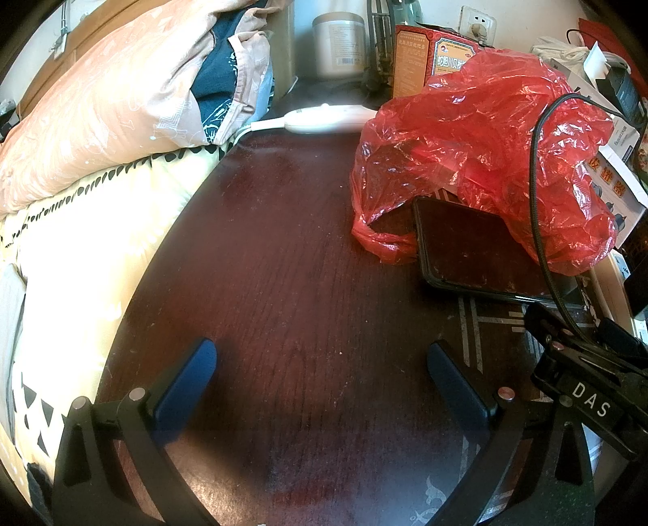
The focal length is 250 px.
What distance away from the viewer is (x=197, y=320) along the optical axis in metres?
0.138

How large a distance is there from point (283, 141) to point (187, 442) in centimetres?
30.3

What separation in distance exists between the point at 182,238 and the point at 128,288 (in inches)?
3.82

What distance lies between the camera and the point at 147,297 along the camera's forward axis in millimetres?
146

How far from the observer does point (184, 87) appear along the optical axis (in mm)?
175

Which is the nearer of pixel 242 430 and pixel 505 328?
pixel 242 430

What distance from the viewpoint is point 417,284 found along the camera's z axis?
0.151m

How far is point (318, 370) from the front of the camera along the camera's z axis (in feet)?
0.401

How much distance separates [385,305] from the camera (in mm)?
144

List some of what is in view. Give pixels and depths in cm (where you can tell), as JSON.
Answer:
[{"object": "dark wooden table", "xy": [284, 263], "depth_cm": 16.3}, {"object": "peach quilt", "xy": [101, 101]}, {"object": "red plastic bag", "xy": [478, 142]}]

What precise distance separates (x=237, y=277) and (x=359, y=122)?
0.788 ft

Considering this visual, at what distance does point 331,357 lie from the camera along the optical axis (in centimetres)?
12.6

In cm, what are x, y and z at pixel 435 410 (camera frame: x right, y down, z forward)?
(5.7, 6.9, 10.2)

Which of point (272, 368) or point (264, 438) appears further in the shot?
point (272, 368)

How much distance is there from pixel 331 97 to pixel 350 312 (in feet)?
1.326

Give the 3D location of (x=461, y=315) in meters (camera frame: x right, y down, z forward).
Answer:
(0.086, 0.027, 0.137)

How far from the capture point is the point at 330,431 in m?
0.103

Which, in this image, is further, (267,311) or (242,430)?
(267,311)
